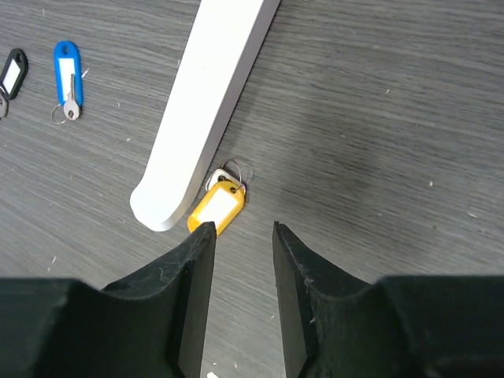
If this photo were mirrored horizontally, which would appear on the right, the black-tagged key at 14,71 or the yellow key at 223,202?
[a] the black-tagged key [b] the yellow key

[a] the black-tagged key

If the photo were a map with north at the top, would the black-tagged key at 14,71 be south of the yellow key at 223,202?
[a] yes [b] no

[b] no

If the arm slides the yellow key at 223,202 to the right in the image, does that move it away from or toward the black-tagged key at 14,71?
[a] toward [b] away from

[b] away from

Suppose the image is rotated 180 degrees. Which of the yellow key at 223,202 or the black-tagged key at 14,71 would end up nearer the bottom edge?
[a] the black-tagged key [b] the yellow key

[a] the black-tagged key

